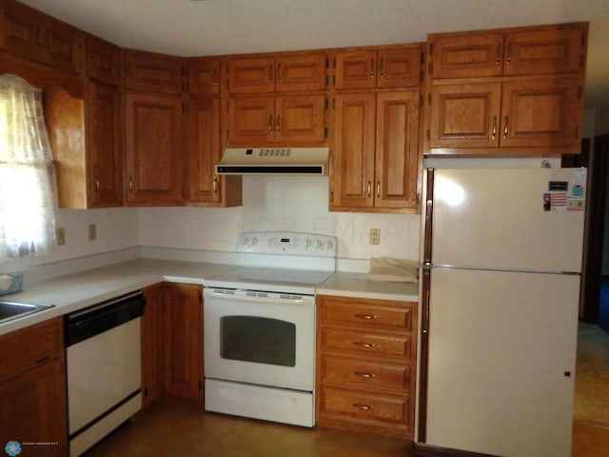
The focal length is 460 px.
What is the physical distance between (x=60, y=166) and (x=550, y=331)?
2.87 meters

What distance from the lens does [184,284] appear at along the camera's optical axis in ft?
9.66

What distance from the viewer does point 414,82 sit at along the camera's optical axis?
2713mm

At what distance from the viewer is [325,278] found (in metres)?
2.96

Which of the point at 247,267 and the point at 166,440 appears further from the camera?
the point at 247,267

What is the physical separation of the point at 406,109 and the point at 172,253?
2.07m

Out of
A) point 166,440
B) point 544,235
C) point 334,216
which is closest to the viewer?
point 544,235

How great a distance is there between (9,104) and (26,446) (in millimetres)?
1752

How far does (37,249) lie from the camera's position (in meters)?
2.68

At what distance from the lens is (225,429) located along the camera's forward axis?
2.78 metres

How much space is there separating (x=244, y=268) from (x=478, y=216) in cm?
163

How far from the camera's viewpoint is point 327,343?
2.71m

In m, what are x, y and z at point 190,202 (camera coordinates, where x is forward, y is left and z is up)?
(3.18, 0.79, 0.18)

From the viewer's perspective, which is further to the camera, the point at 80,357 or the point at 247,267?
the point at 247,267

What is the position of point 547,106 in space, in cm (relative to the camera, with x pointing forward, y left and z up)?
(242, -129, 65)

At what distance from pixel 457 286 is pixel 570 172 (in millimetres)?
766

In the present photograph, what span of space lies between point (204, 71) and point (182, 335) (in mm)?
1761

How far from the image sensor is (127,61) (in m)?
2.93

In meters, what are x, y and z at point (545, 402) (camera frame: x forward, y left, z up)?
(2.32, -1.23, -0.88)

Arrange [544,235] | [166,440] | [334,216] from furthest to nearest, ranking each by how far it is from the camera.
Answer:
[334,216] > [166,440] > [544,235]

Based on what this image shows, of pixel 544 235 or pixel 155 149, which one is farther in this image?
pixel 155 149

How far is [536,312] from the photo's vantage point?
229 cm

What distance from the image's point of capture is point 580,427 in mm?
2855
